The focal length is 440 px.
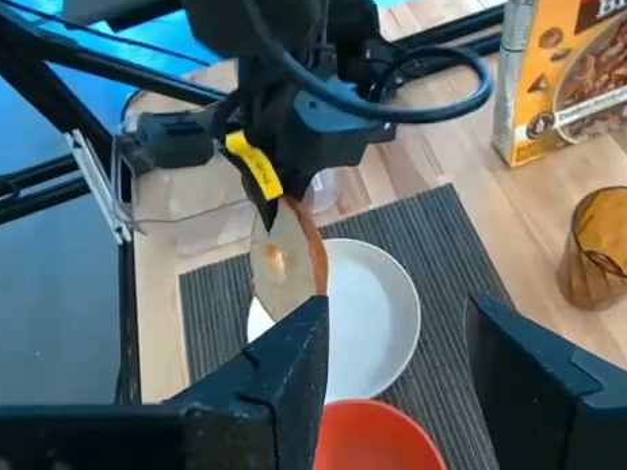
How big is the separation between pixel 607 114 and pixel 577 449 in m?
0.572

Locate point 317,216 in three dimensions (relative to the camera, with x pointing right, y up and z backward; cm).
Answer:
(0.7, 2.4, -56.7)

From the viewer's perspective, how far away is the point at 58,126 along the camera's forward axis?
1.896 feet

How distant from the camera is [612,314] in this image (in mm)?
420

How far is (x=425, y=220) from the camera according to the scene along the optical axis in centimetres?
52.7

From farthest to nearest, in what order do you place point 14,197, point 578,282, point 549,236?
point 14,197 > point 549,236 > point 578,282

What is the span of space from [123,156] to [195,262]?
164mm

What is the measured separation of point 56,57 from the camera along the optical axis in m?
0.510

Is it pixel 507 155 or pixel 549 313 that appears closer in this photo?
pixel 549 313

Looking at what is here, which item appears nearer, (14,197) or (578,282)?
(578,282)

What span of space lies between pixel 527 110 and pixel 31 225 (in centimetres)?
210.7

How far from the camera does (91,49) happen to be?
20.65 inches

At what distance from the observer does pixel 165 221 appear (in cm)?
62.8

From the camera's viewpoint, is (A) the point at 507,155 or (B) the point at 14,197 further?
(B) the point at 14,197

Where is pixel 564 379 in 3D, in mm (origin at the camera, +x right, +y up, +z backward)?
(36, -21, -60)

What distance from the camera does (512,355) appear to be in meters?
0.074

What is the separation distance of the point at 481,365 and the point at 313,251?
227 mm

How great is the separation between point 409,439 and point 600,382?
13.38 inches

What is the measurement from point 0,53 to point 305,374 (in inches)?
22.16

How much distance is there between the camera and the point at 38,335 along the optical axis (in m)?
1.701

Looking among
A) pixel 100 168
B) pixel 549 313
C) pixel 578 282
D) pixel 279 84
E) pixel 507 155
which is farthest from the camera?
pixel 100 168

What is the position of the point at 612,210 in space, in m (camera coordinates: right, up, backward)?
(0.276, 0.023, -0.378)

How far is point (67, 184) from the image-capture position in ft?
2.250
